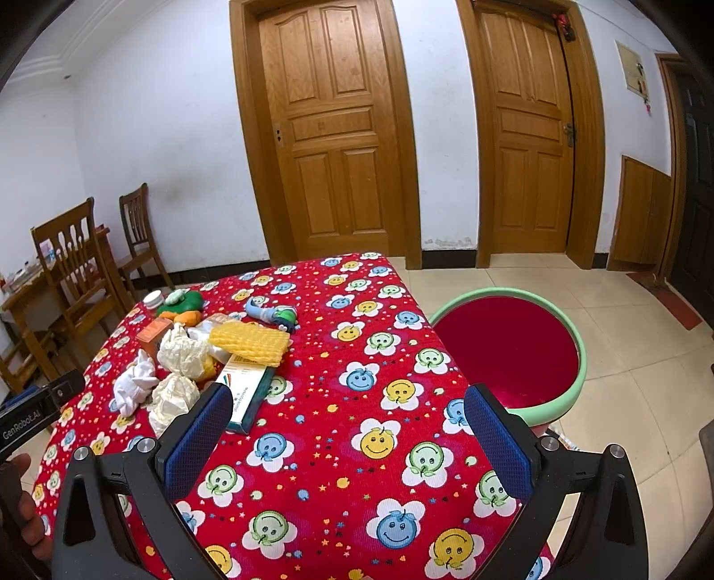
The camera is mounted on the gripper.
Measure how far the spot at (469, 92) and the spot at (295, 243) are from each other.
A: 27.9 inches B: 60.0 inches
B
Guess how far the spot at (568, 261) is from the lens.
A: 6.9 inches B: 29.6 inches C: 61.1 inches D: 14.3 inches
C
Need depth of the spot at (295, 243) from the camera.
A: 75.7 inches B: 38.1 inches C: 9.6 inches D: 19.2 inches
A
